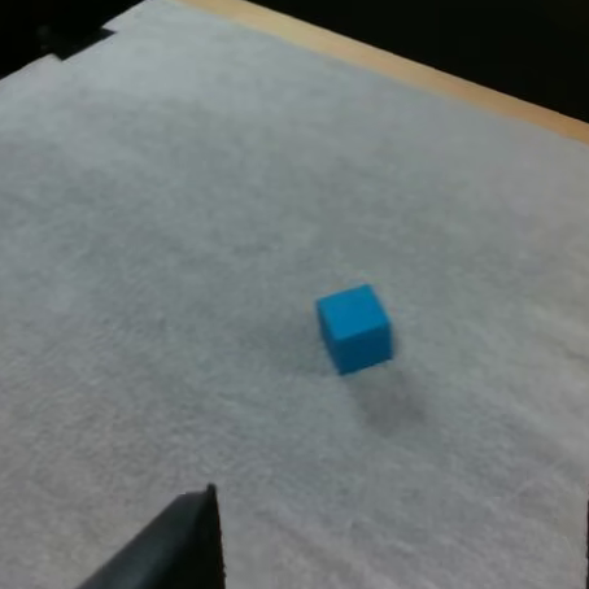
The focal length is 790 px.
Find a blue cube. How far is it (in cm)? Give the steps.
Position in the image: (356, 327)
Edge pixels: (343, 291), (368, 366)
Size in pixels = √((368 − 343)² + (366 − 291)²) = 79 px
Actual size ≈ 5.4 cm
Depth = focal length × actual size ÷ size in pixels = 790 × 5.4 ÷ 79 = 54.0 cm
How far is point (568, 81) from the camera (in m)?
1.057
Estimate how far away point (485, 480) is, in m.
0.484
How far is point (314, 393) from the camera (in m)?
0.530
